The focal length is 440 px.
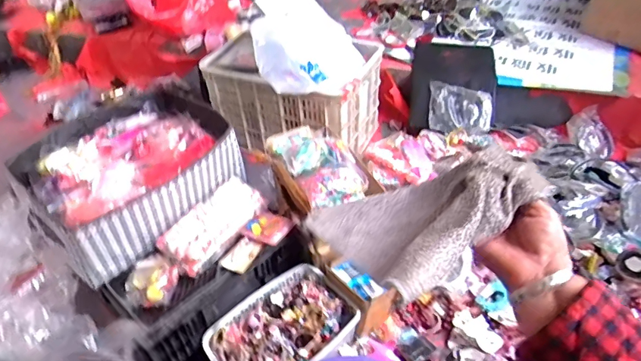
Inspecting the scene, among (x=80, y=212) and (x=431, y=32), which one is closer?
(x=80, y=212)

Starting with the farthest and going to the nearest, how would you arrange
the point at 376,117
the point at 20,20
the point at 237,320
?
the point at 20,20 > the point at 376,117 > the point at 237,320

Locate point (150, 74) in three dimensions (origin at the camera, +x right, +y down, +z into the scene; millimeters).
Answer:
(-779, -484, 2006)

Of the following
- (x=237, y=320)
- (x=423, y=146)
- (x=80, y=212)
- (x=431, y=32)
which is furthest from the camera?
(x=431, y=32)

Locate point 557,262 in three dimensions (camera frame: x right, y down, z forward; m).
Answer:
(0.215, 0.075, 0.398)

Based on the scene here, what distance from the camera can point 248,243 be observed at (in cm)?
95.7

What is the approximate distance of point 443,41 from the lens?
180.0 centimetres

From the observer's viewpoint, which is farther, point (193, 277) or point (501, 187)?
point (193, 277)

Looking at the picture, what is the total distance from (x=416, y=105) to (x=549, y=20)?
76.1 centimetres

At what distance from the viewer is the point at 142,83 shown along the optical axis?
80.06 inches

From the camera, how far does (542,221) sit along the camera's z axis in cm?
41.3

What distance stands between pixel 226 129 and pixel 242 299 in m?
0.38

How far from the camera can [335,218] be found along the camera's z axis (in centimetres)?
46.2

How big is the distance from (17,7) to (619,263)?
2.78 metres

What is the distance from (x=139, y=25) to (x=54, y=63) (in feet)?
1.82

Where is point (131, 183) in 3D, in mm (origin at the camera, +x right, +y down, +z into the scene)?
(-382, 7, 884)

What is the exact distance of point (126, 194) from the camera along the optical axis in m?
0.87

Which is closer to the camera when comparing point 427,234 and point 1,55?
point 427,234

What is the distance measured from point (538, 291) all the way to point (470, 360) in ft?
1.96

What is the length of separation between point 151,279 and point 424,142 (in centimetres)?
89.1

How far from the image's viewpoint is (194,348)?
0.88m

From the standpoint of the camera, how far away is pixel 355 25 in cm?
183.6

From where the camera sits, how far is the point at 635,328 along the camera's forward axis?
357 millimetres
